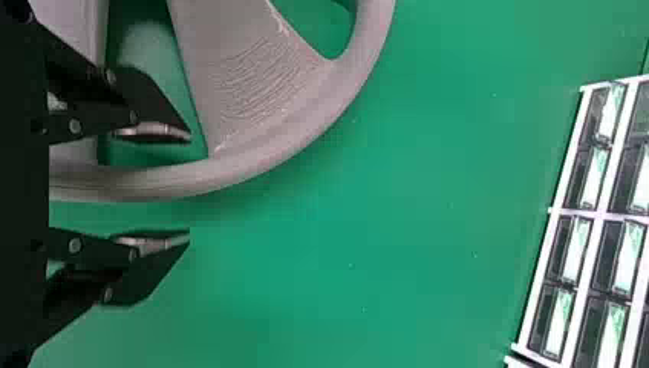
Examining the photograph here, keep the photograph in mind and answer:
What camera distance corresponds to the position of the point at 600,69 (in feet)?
1.405

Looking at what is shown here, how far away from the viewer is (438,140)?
31.1cm

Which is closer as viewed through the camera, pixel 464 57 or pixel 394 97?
pixel 394 97

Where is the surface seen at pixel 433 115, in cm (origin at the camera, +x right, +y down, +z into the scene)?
(10.0, -6.6, 30.7)

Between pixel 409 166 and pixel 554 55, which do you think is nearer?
pixel 409 166

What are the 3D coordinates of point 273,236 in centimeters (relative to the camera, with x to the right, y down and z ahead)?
(-3.9, 3.7, 24.6)

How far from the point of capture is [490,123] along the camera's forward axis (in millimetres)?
340

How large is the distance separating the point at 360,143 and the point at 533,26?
0.261m

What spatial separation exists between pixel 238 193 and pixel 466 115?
232 millimetres

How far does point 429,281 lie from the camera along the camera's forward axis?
0.313 meters

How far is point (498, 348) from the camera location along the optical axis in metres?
0.355

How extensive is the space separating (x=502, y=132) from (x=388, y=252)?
185 mm

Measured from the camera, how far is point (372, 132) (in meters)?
0.280

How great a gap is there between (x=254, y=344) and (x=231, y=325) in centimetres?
2.4

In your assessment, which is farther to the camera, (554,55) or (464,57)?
(554,55)

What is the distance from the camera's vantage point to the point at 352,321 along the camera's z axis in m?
0.278

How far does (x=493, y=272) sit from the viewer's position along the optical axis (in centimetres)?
35.0
